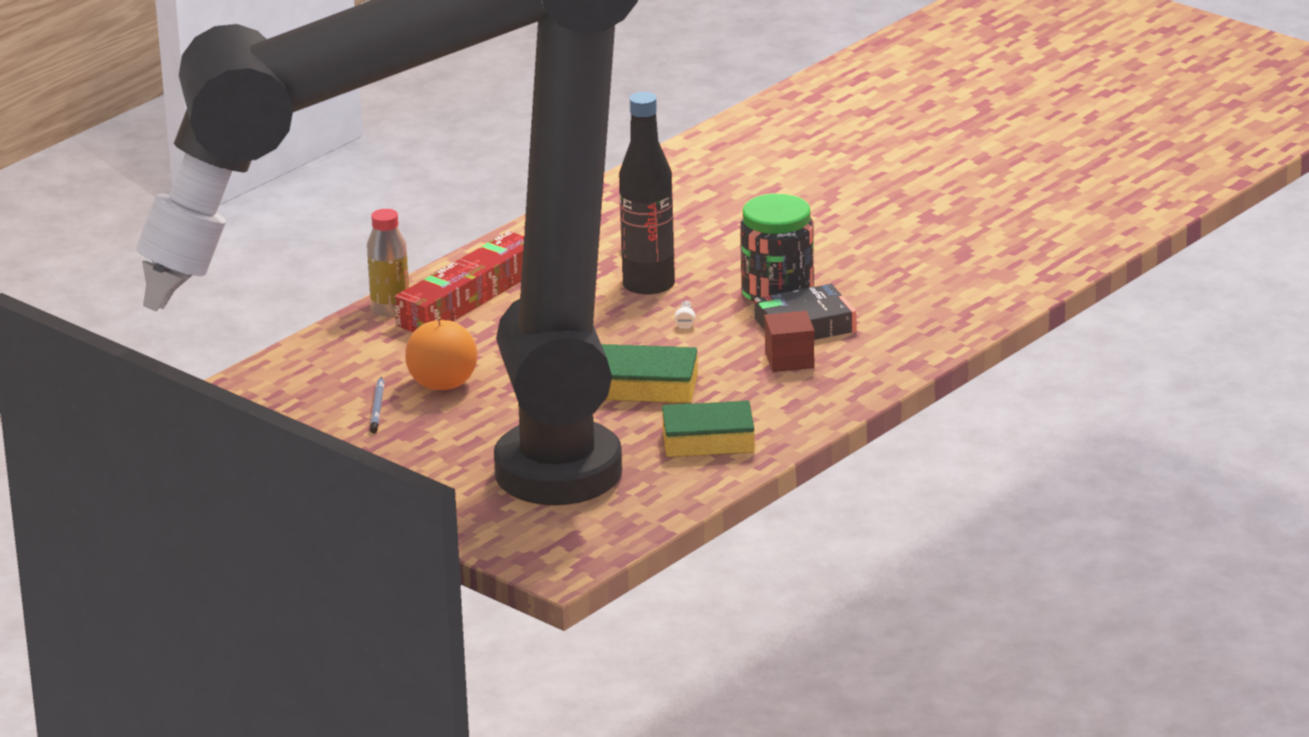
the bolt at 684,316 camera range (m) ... 4.76
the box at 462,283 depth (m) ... 4.80
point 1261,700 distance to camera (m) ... 5.65
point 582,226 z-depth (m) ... 4.32
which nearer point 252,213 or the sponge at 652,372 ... sponge at 652,372
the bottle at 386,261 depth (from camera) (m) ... 4.78
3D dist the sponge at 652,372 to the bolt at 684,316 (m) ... 0.16
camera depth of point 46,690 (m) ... 4.64
